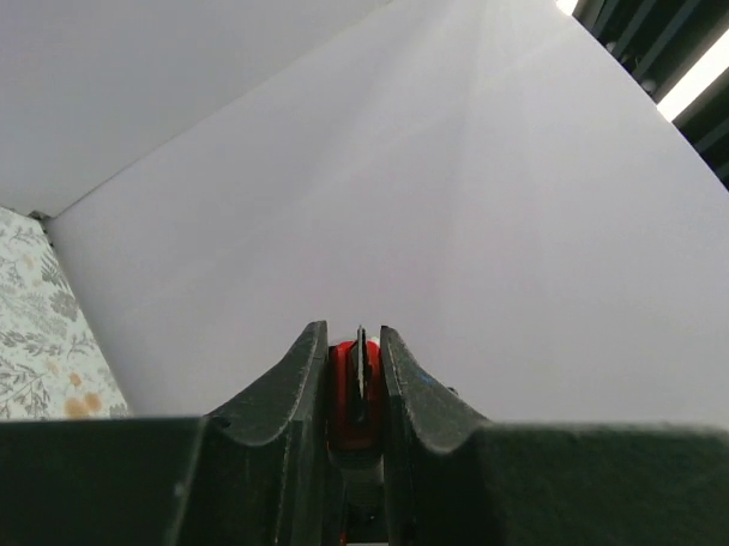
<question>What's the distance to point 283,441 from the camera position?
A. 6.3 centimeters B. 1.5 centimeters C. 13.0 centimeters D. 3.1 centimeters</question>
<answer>A</answer>
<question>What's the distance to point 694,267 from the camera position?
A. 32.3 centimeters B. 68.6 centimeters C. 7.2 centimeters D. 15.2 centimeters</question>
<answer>B</answer>
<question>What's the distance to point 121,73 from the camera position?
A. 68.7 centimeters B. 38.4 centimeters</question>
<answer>A</answer>
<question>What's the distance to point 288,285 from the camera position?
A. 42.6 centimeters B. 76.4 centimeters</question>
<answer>B</answer>
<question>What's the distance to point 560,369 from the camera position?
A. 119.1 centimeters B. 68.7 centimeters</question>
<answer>B</answer>
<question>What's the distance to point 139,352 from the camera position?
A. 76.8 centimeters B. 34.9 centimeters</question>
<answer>A</answer>
